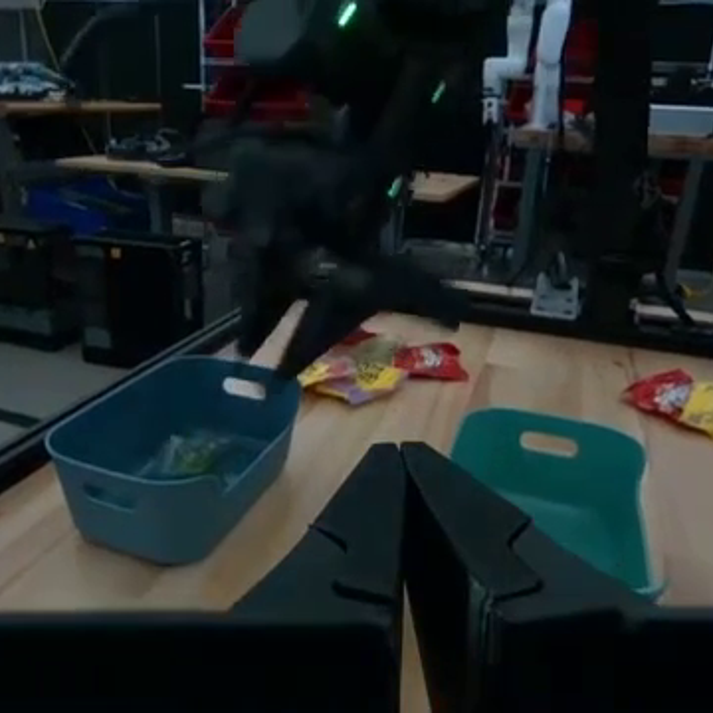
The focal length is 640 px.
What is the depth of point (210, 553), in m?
0.352
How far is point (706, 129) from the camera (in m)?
2.515
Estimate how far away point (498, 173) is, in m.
3.464
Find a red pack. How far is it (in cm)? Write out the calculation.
Position in the image: (428, 359)
Edge pixels: (395, 361), (458, 361)
Size in pixels = 458 − 395 = 63 px
True size ≈ 6.1 cm
Distance from the camera = focal length × true size / size in pixels = 640 × 6.1 / 63 = 62.0 cm
